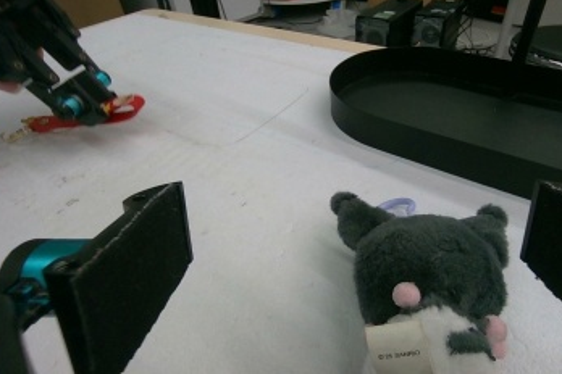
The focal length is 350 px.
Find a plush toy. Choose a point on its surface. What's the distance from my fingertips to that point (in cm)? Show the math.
Where the fingertips would meet: at (345, 200), depth ~ 11.2 cm
Plush toy: at (430, 261), depth ~ 13.5 cm
Forward = object depth - fingertip depth = 13.5 - 11.2 = 2.3 cm
Right of the fingertips ~ 3.5 cm
Down from the fingertips ~ 2.5 cm
Straight-line distance = sqrt(forward**2 + right**2 + down**2) = sqrt(2.3**2 + 3.5**2 + 2.5**2) = 4.9 cm
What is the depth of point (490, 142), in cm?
28.4
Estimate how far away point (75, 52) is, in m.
0.29
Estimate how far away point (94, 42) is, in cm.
52.9
